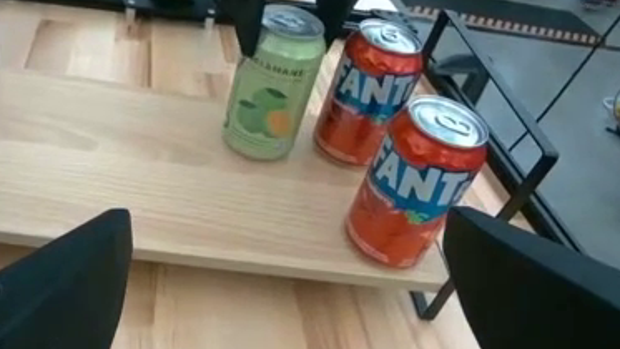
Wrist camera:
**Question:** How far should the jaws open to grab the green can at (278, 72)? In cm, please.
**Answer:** around 6.3 cm

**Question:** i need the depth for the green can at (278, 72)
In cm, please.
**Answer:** around 42.3 cm

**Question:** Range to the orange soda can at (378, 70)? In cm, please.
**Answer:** around 42.7 cm

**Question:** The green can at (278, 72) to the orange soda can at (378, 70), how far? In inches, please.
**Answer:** around 3.1 in

